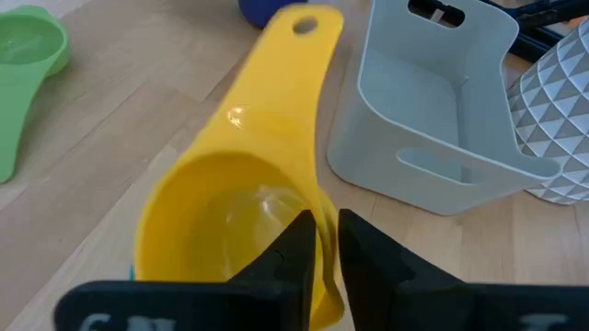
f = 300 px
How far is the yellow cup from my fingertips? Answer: 1.6 in
